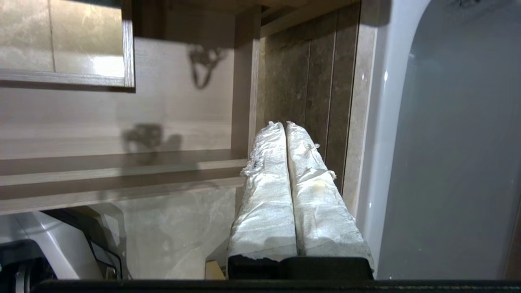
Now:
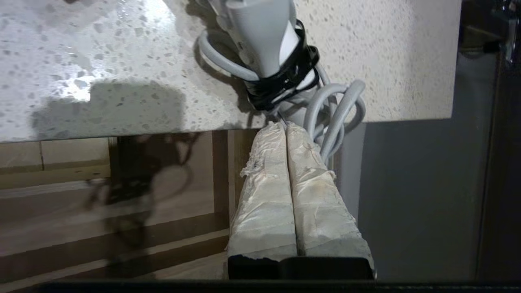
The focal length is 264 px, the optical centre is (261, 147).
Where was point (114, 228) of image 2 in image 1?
[126, 148]
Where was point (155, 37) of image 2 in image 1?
out of view
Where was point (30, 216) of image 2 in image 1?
[38, 121]
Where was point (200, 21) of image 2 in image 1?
out of view
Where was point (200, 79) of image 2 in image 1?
out of view
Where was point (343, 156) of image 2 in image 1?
[384, 72]
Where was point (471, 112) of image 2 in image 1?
out of view
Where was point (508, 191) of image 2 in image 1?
out of view
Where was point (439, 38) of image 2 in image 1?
out of view
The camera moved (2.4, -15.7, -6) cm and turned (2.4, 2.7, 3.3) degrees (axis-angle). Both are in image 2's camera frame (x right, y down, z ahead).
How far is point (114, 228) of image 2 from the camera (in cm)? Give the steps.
In image 1: (126, 148)
Lens distortion: small
Corrected for the turn = (126, 148) rotated by (-2.4, -2.7, -3.3) degrees = (110, 168)
Parallax in y = 168 - 228 = -60 px
Pixels from centre = 168 - 147 = 21 px
Depth = (focal length * move down - pixels from centre * move ahead) / parallax = (264 * (-15.7) - 21 * (-6)) / (-60) = (-4144.8 - (-126)) / (-60) = -4018.8 / (-60) = 67.0 cm
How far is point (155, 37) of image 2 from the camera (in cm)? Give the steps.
In image 1: out of view, so can't triangulate
Depth ≈ 15.1 cm
